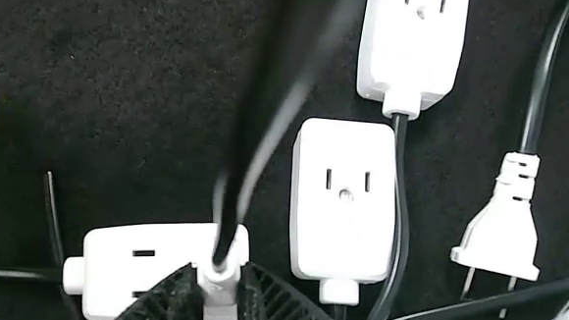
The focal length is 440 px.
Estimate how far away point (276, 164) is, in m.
0.142
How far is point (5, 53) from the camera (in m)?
0.140
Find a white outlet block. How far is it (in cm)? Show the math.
Position in the image: (128, 259)
Opposite edges: (73, 294), (183, 223)
Span in pixels = √((183 - 73)² + (294 - 223)²) = 131 px
Actual span ≈ 3.8 cm
Distance from the camera = focal length × actual span / span in pixels = 440 × 3.8 / 131 = 12.8 cm
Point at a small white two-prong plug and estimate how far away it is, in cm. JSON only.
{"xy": [500, 239], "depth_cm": 13.4}
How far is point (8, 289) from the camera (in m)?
0.133
